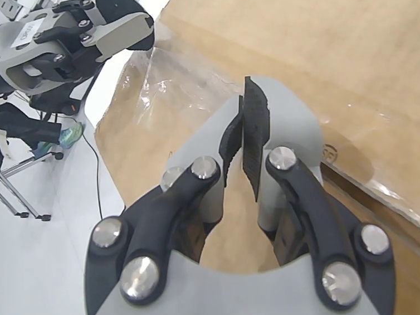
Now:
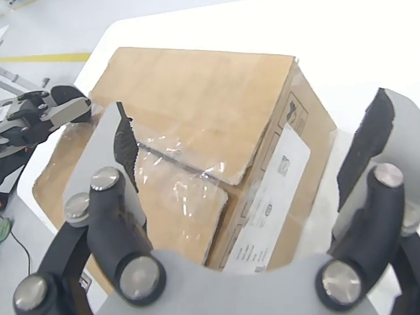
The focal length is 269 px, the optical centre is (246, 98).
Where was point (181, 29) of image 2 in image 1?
out of view
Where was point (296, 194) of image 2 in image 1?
out of view
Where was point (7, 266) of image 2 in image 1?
[79, 163]
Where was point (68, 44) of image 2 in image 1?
out of view
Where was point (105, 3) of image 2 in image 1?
out of view
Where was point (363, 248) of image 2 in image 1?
on the gripper
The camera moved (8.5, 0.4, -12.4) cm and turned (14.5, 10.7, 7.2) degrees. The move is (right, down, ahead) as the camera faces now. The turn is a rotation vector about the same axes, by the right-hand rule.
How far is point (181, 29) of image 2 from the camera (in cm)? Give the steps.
Same point in image 1: out of view, so can't triangulate
Estimated depth ≈ 66.6 cm
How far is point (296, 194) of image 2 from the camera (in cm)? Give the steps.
Same point in image 1: out of view, so can't triangulate
Estimated depth ≈ 26.7 cm
